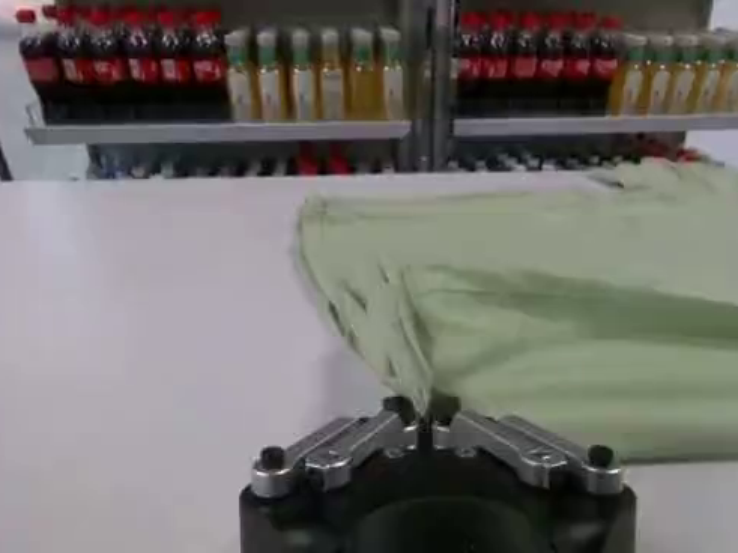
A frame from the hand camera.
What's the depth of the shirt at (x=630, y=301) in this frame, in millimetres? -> About 299 mm.
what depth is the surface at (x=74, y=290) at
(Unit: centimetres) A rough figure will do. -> Maybe 34 cm.
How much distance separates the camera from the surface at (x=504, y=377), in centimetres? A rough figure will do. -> 23 cm or so.
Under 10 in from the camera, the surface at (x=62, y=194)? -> no
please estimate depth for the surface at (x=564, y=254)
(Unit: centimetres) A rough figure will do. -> Estimated at 38 cm.
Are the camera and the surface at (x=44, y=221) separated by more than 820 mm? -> no
